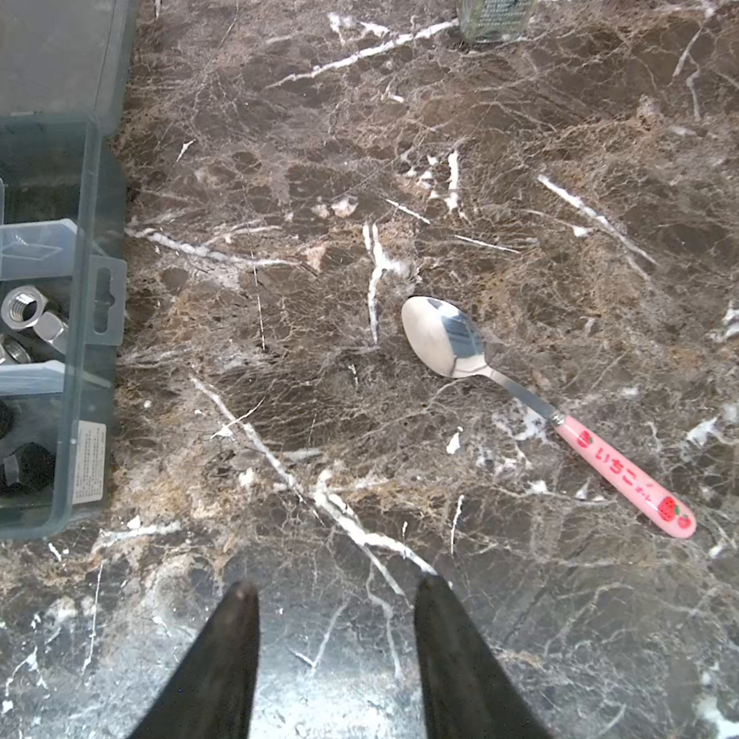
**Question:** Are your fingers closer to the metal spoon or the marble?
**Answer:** The metal spoon

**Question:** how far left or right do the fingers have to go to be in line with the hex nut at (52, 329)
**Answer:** 153 millimetres left

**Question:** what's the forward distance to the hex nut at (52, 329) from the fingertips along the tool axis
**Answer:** 156 millimetres

